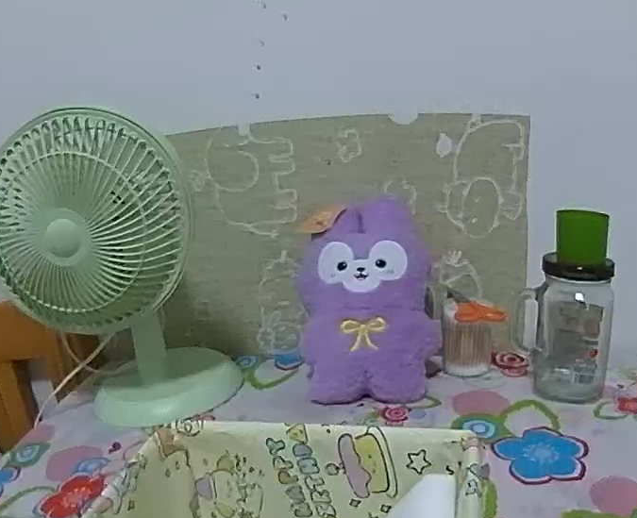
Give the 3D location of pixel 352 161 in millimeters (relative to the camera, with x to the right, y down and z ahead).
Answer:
(37, -112, 660)

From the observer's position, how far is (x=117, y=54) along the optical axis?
67.3 centimetres

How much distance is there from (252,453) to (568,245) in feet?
1.15

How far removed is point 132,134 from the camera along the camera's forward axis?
0.47 meters

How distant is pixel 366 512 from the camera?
0.32 m

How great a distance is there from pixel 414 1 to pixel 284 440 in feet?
1.66

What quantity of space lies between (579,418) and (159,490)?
38.4cm

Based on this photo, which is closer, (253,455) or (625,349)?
(253,455)

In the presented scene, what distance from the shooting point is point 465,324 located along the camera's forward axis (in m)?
0.59

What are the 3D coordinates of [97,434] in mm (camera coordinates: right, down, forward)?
(-232, 169, 552)

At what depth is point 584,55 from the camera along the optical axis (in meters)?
0.59

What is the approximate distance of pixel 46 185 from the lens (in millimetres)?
474

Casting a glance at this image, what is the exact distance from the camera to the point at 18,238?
0.49 m

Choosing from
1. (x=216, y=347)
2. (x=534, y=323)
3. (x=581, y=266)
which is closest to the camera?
(x=581, y=266)

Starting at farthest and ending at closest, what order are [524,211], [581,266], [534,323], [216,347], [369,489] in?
[216,347] > [524,211] > [534,323] > [581,266] > [369,489]

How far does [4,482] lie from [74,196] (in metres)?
0.28

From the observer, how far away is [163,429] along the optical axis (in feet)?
1.12

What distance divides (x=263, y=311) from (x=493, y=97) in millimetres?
372

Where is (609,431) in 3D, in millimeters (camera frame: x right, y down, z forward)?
(265, 147, 465)

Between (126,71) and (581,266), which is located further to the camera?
(126,71)

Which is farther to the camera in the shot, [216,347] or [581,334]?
[216,347]

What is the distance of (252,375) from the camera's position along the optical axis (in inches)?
26.05

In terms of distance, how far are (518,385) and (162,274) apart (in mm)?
373
